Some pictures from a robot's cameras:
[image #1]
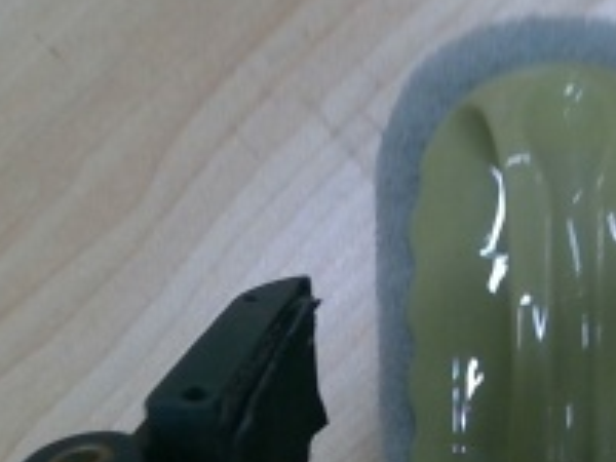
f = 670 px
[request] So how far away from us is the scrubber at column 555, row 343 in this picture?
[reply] About 4.7 in
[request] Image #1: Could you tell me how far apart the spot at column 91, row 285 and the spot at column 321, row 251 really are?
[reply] About 2.5 in
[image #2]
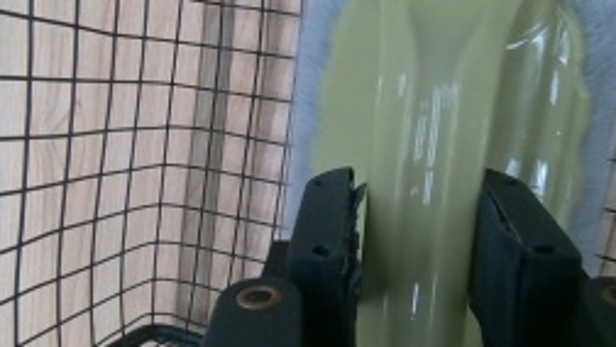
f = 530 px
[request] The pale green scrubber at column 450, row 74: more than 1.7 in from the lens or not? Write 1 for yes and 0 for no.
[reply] 1
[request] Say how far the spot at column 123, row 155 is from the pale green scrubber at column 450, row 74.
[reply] About 5.5 in
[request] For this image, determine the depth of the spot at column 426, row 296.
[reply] About 3.6 in
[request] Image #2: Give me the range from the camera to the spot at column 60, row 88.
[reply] About 7.9 in
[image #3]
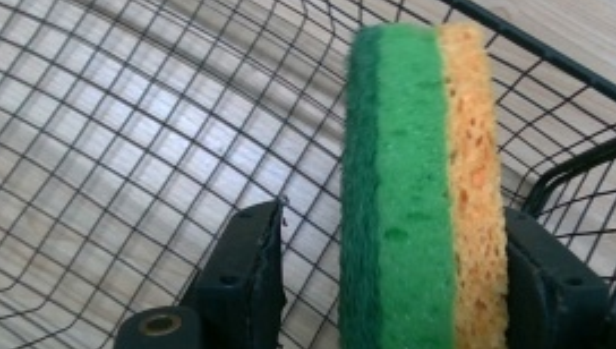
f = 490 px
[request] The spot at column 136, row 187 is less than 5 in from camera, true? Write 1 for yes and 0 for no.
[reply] 0
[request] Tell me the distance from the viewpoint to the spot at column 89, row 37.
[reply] About 8.0 in
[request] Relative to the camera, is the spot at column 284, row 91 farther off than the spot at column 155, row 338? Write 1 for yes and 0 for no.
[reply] 1
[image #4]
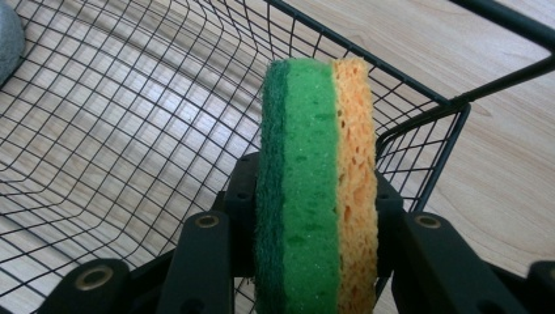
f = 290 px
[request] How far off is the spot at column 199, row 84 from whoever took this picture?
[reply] About 7.2 in
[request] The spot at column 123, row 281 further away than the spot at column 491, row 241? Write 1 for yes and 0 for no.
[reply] 0
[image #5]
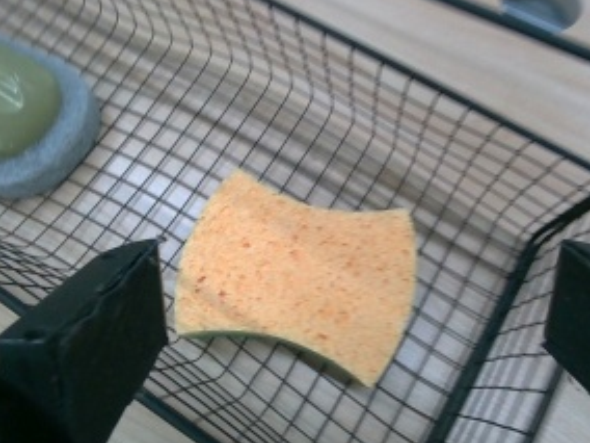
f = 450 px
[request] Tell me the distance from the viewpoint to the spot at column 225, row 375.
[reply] About 8.2 in
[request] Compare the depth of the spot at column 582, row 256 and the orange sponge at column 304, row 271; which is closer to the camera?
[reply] The spot at column 582, row 256
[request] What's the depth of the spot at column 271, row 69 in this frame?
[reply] About 10.4 in
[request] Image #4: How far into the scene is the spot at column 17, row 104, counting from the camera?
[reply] About 7.0 in
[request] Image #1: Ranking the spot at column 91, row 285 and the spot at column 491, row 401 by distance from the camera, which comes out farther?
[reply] The spot at column 91, row 285
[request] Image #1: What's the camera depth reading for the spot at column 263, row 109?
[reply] About 7.1 in
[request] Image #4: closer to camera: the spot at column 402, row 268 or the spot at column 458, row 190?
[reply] The spot at column 402, row 268
